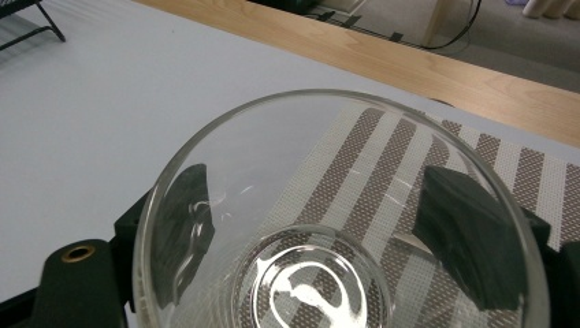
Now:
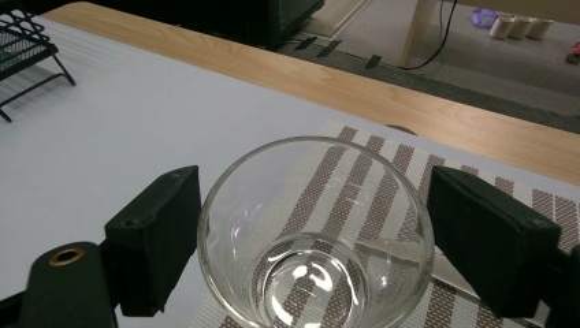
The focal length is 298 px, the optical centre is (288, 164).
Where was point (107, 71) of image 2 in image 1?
[102, 27]
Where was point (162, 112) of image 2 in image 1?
[161, 74]
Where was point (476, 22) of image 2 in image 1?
[508, 0]
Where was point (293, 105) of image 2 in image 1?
[314, 71]
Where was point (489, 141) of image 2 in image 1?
[549, 121]
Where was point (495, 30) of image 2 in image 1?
[530, 8]
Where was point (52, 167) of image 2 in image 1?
[32, 132]
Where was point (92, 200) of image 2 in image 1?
[74, 172]
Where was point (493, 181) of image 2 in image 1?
[563, 168]
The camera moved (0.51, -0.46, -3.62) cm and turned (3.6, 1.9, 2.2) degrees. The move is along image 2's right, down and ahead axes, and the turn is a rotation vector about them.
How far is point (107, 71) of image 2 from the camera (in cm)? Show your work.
In image 1: (102, 27)
Lens distortion: small
Corrected for the turn = (102, 27) rotated by (-3.6, -1.9, -2.2) degrees = (88, 54)
Parallax in x = 88 - 107 = -19 px
Pixels from centre = 88 - 288 = -200 px
Depth = (focal length * move right - pixels from centre * move ahead) / parallax = (298 * 0.51 - (-200) * (-3.62)) / (-19) = (151.98 - 724) / (-19) = -572.02 / (-19) = 30.1 cm
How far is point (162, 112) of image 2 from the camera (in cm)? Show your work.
In image 1: (161, 74)
Lens distortion: small
Corrected for the turn = (161, 74) rotated by (-3.6, -1.9, -2.2) degrees = (148, 98)
Parallax in x = 148 - 162 = -14 px
Pixels from centre = 148 - 288 = -140 px
Depth = (focal length * move right - pixels from centre * move ahead) / parallax = (298 * 0.51 - (-140) * (-3.62)) / (-14) = (151.98 - 506.8) / (-14) = -354.82 / (-14) = 25.3 cm
